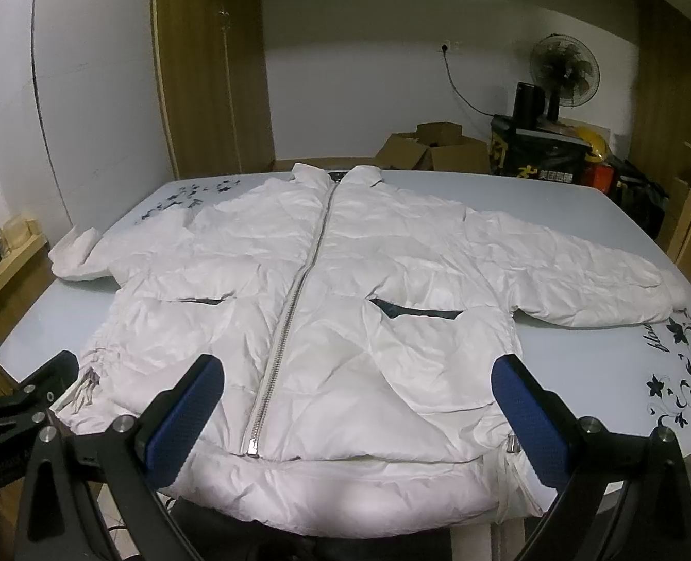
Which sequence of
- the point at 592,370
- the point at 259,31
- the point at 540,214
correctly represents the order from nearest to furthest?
1. the point at 592,370
2. the point at 540,214
3. the point at 259,31

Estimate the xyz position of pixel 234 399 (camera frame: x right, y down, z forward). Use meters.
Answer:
(-0.110, 0.119, 0.284)

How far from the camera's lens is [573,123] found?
1525 millimetres

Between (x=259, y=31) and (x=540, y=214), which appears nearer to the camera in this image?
(x=540, y=214)

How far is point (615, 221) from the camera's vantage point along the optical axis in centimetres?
57.5

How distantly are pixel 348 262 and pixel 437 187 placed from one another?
394 mm

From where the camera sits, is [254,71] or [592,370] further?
[254,71]

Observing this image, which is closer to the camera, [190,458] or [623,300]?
[190,458]

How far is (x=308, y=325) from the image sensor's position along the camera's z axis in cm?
35.9

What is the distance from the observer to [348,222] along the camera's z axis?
58.5cm

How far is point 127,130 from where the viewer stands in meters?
0.727

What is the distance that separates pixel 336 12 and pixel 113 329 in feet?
6.676

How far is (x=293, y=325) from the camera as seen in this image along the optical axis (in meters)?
0.368

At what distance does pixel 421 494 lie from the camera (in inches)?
7.80

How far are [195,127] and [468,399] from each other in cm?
134.6

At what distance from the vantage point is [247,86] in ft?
4.889

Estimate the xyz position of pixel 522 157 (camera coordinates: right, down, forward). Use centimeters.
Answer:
(100.7, -69.5, 148.2)

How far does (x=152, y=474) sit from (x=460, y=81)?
2.160 m

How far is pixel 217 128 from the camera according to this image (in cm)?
127.9

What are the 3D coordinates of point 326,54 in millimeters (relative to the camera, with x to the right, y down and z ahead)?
(-130, -1417, 1601)

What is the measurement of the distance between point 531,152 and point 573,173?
33.8 cm

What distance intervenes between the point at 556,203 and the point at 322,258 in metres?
0.606

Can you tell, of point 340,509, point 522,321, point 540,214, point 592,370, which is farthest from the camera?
point 540,214
